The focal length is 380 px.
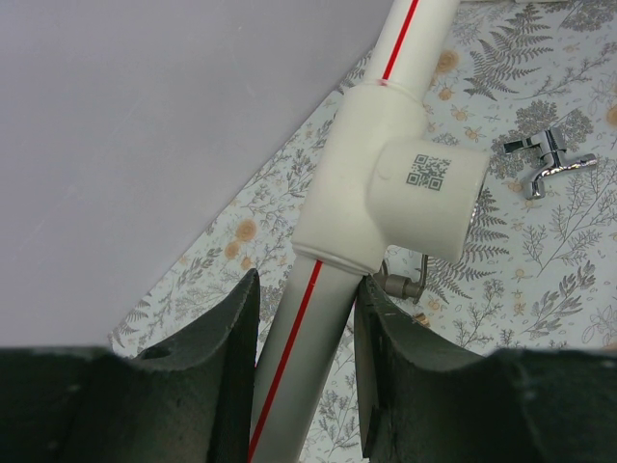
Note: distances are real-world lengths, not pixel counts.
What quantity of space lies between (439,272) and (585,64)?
1.077 feet

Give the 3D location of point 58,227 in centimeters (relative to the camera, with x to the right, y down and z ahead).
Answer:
(-34.1, -0.7, 49.8)

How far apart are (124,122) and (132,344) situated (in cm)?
40.6

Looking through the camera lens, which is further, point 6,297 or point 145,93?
point 6,297

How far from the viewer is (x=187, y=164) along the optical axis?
1.849ft

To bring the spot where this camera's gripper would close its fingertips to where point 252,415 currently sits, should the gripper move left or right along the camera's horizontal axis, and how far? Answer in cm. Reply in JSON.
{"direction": "left", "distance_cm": 1.9}

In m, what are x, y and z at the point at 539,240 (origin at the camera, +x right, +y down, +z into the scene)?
(0.270, 0.010, 0.450)

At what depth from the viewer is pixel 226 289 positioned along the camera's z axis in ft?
2.03

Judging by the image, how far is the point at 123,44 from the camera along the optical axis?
1.345 ft

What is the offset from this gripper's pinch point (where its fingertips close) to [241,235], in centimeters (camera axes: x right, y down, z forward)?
(-12.0, -1.4, 48.7)

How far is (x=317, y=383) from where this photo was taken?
0.13 metres

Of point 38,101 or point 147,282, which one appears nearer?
point 38,101

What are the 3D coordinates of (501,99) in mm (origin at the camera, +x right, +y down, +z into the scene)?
(258, -182, 515)

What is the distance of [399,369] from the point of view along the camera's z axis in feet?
0.22

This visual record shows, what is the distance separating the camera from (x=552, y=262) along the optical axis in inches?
17.25

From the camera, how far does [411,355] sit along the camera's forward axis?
7.2cm

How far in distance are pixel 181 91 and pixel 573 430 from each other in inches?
20.99

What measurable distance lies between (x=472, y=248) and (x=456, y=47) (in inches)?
12.22

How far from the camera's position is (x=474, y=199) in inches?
4.32

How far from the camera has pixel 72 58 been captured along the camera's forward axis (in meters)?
0.39

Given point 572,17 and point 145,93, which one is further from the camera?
point 572,17

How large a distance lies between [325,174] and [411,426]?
3.49 inches

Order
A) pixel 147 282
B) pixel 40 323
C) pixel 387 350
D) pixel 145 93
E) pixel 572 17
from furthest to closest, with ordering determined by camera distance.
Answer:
pixel 147 282 → pixel 40 323 → pixel 572 17 → pixel 145 93 → pixel 387 350

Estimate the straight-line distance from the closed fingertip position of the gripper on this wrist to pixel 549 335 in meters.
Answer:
0.39

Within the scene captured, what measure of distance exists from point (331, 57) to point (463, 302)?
0.42 metres

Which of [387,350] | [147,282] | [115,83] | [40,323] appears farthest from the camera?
[147,282]

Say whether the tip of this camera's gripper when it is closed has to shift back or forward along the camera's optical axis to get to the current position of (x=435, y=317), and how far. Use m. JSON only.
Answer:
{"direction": "forward", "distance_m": 0.327}
